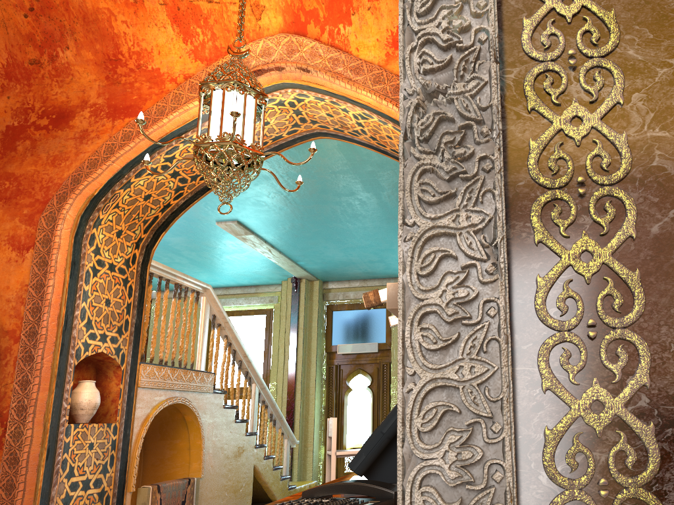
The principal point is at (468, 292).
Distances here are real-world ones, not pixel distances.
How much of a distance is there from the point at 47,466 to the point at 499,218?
203 inches

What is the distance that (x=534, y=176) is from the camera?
1.35 m

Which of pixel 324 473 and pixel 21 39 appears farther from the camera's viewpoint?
pixel 324 473

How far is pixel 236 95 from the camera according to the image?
3.88m

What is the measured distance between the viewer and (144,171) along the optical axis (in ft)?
17.6

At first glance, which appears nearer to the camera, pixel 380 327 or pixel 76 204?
pixel 76 204

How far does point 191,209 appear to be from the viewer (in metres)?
8.28

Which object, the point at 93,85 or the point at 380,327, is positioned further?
the point at 380,327

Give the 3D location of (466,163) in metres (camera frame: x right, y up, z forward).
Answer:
(-0.02, 0.29, 1.28)

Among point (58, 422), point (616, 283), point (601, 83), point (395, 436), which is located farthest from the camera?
point (58, 422)

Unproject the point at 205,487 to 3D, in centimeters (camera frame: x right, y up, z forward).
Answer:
(-329, -244, 700)

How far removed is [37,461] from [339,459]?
26.3ft

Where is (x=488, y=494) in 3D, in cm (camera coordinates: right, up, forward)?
(4, -40, 111)

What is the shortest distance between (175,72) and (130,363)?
9.47 feet

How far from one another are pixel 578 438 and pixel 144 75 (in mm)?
5669

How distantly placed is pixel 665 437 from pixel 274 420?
361 inches

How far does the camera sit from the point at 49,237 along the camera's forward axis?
4.94 m

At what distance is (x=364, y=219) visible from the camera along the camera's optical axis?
898 centimetres

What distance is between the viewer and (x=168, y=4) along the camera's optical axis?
4.96 m

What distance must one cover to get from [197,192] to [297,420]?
266 inches

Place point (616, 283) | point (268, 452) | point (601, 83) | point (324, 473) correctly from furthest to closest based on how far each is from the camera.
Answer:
point (324, 473) → point (268, 452) → point (601, 83) → point (616, 283)

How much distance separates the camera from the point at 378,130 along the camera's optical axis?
5.55 metres

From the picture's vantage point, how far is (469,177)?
126 cm
